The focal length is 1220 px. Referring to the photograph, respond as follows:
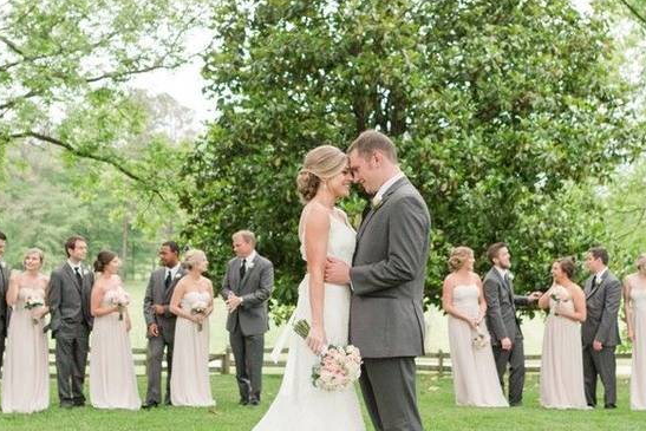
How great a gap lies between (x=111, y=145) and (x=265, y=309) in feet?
28.9

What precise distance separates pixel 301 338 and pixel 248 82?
14.7 metres

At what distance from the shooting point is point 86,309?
52.8 ft

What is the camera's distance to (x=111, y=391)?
51.9 feet

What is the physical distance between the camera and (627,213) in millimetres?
28757

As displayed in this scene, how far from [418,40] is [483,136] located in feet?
6.75

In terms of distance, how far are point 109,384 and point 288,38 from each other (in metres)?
7.84

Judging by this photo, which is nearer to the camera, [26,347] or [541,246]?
[26,347]

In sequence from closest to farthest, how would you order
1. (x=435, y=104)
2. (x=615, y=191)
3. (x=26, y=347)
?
(x=26, y=347)
(x=435, y=104)
(x=615, y=191)

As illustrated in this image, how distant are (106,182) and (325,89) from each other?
5.99 meters

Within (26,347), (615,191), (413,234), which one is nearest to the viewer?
(413,234)

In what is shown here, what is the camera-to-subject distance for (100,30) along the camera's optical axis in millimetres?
22536

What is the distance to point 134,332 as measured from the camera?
59697mm

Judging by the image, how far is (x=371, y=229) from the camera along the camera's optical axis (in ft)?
24.6

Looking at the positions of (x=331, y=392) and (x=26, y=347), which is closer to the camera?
(x=331, y=392)

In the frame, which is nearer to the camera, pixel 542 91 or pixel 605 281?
pixel 605 281

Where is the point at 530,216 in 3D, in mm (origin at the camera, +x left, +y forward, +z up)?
(-3758, 22096, -21)

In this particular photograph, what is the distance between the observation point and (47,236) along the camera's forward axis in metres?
61.8

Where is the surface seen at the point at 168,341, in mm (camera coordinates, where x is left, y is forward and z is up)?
(2091, 16684, -1706)

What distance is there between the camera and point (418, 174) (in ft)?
67.7

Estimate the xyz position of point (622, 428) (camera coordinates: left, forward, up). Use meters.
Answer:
(-3.10, 12.71, -2.20)

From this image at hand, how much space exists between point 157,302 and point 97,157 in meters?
8.00

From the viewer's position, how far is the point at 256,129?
21809 mm
